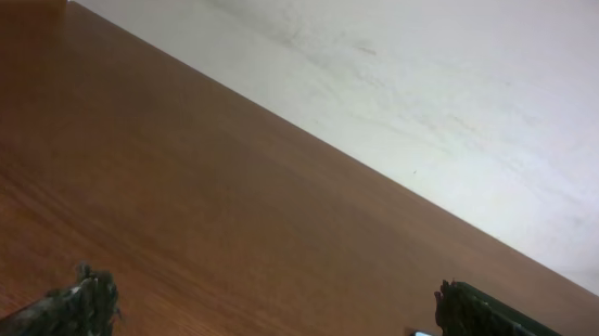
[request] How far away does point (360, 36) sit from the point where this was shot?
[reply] About 56.2 cm.
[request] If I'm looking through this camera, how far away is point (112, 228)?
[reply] About 29.2 cm.
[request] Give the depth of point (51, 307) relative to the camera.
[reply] About 7.3 cm.
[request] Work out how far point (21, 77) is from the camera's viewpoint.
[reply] About 39.5 cm.
